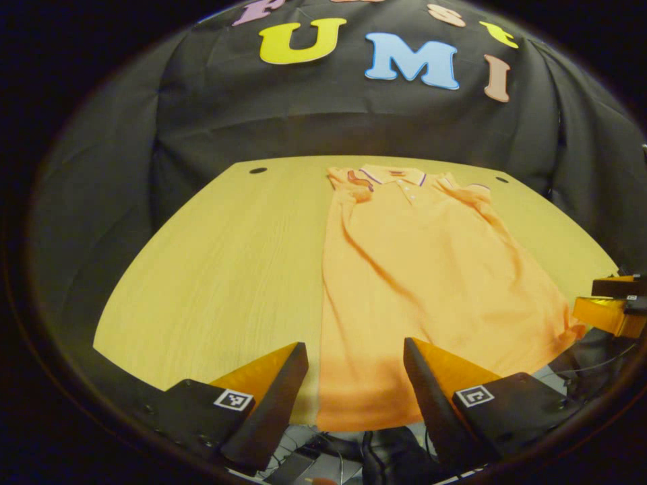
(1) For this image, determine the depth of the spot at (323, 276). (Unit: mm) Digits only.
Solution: 264
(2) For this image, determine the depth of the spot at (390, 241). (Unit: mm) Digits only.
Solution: 310
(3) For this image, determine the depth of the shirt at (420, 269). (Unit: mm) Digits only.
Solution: 257
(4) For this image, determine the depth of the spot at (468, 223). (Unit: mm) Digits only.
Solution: 336
